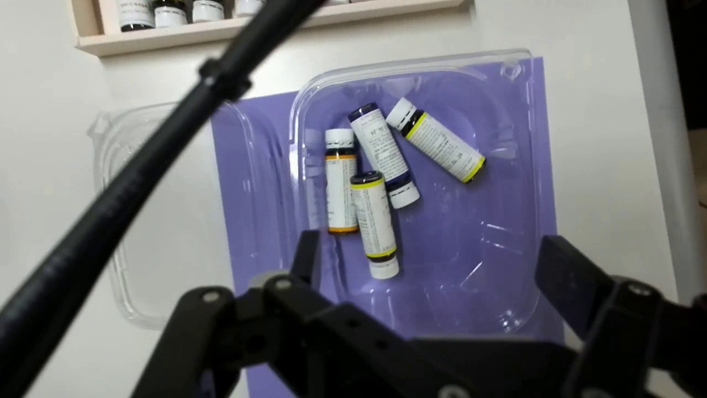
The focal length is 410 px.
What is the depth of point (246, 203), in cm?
32.3
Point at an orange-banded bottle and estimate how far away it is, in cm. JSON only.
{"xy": [341, 185], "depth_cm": 29.4}
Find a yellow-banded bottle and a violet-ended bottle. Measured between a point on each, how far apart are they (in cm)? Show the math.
Yellow-banded bottle: pixel (437, 142), depth ≈ 28.9 cm
Violet-ended bottle: pixel (383, 152), depth ≈ 29.1 cm
Offset across the image ≈ 3.9 cm
Depth offset = 29.1 - 28.9 = 0.2 cm
Total distance = √(offset across the image² + depth offset²) = √(3.9² + 0.2²) = 3.9 cm
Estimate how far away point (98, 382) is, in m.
0.34
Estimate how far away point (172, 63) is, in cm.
31.7
